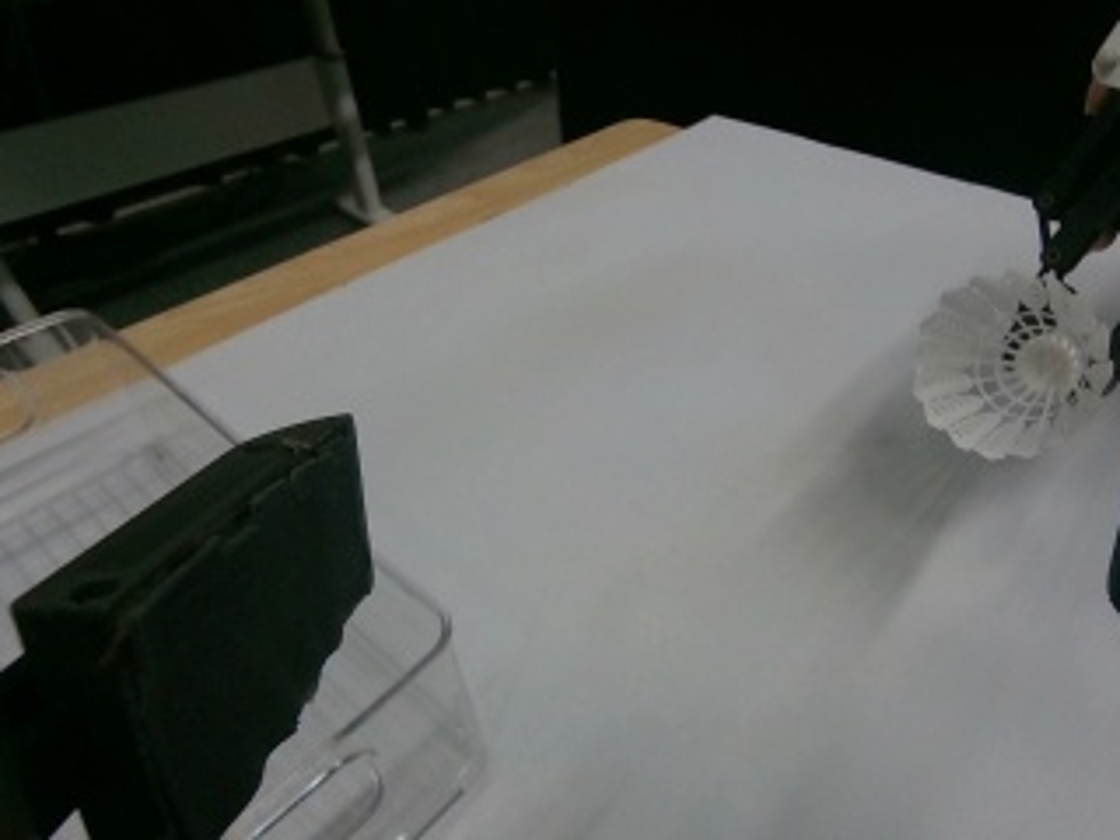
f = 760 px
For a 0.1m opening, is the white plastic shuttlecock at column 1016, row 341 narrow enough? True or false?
true

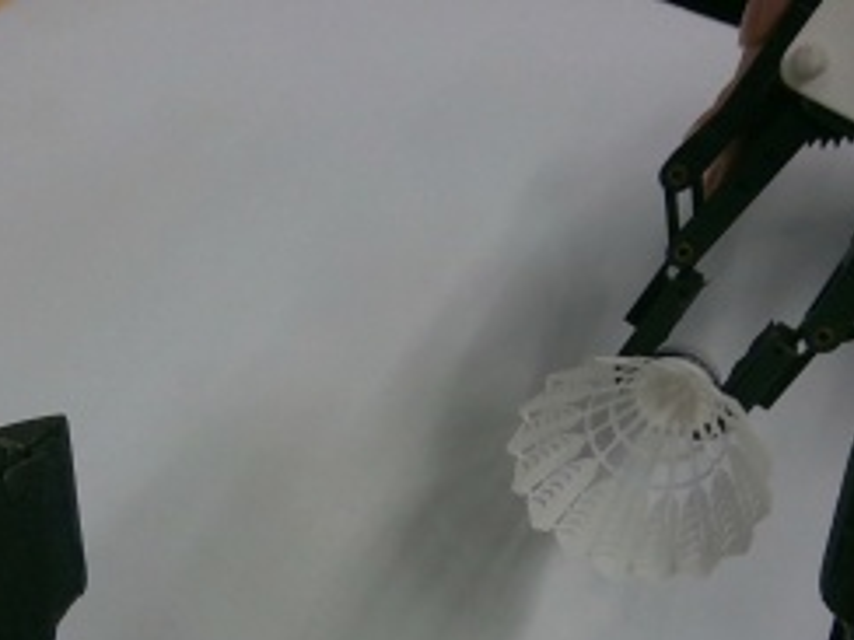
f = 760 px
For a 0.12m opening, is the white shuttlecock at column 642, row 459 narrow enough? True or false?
true

